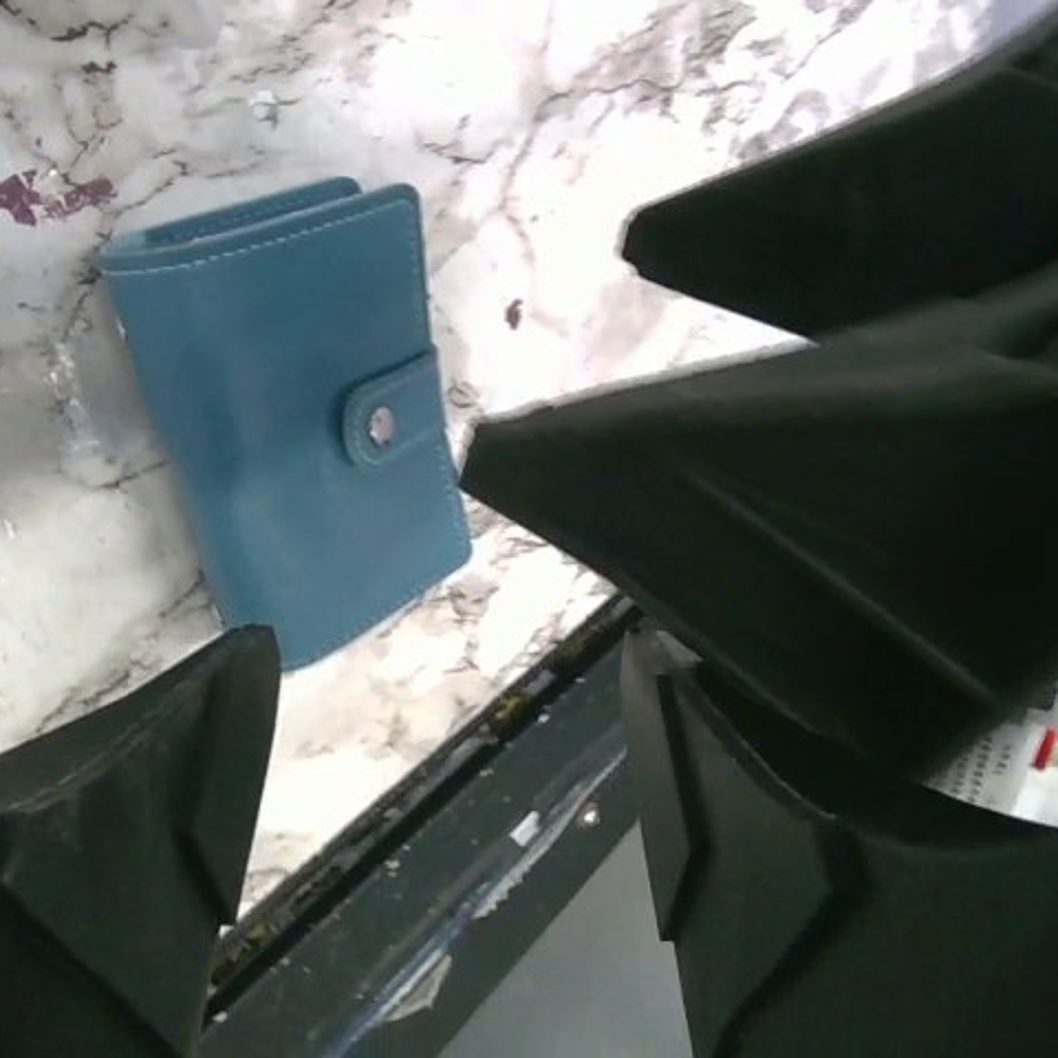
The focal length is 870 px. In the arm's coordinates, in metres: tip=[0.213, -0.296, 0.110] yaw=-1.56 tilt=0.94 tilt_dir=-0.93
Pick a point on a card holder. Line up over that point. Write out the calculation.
Card holder: at (272, 314)
Spot straight below the gripper: (218, 544)
Gap right in the picture ≈ 0.015 m
Gap up in the picture ≈ 0.050 m
Picture right, in the arm's axes = (cos(yaw), sin(yaw)) = (cos(-1.56), sin(-1.56)) = (0.011, -1.000)
Picture up, in the arm's axes = (-sin(yaw), cos(yaw)) = (1.000, 0.011)
Move = gap right · picture right + gap up · picture up = 0.015 · (0.011, -1.000) + 0.050 · (1.000, 0.011) = (0.050, -0.014) m
New position = tip + move = (0.213, -0.296) + (0.050, -0.014) = (0.263, -0.310) m
Length of the move = √(0.050² + (-0.014)²) = 0.052 m
Lined up already (within 0.02 m)? 0.052 ≥ 0.02, so no
